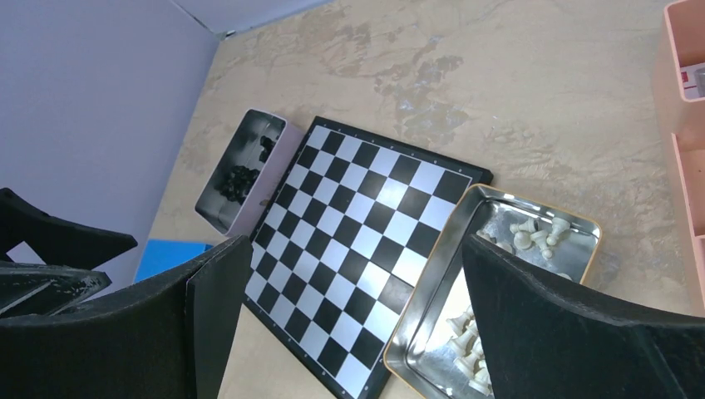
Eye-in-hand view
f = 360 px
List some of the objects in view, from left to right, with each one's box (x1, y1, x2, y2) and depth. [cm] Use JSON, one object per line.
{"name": "pink box", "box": [195, 110, 304, 237], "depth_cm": 58.8}
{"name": "black and white chessboard", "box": [245, 117, 492, 398], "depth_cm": 43.5}
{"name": "black chess piece", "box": [259, 136, 275, 163], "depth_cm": 58.5}
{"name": "metal tray", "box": [384, 185, 602, 399], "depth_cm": 35.4}
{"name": "white chess piece", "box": [446, 312, 471, 336], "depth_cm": 33.5}
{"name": "white chess piece", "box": [448, 329, 475, 356], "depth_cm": 32.7}
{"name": "white chess piece", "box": [454, 352, 478, 380], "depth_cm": 31.8}
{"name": "white chess piece", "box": [510, 219, 537, 234], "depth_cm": 32.8}
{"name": "white chess piece", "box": [514, 231, 532, 250], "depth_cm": 33.4}
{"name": "white chess piece", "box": [530, 230, 554, 259], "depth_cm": 32.1}
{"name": "white chess piece", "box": [546, 217, 570, 246], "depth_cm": 31.5}

